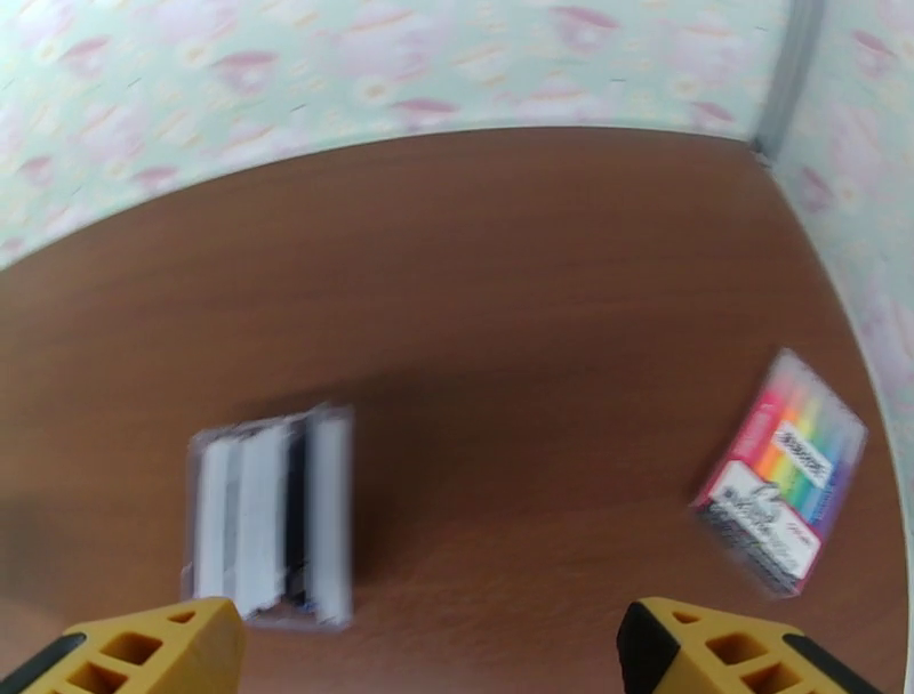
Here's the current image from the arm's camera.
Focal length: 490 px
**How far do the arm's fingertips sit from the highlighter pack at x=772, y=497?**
0.234 m

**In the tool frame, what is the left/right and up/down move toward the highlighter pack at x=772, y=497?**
right 0.188 m / down 0.082 m

